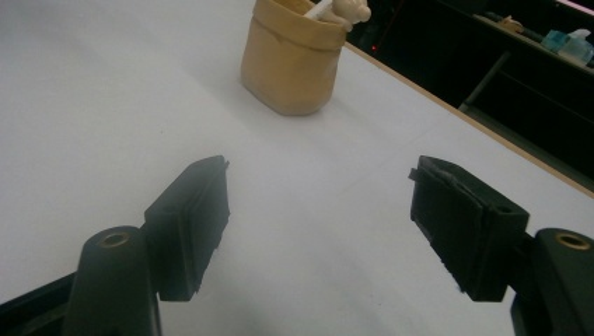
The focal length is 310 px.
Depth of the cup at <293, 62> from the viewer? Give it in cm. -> Approximately 22.8 centimeters.
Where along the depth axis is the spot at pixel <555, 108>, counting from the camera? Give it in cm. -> Looks like 130.7 centimeters.
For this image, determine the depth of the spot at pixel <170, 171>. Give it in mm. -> I'd estimate 170 millimeters.
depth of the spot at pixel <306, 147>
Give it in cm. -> 23.1 centimeters, roughly.
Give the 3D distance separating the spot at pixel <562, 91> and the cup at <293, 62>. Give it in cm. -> They're about 155.8 centimeters apart.
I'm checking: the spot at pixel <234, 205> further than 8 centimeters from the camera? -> yep
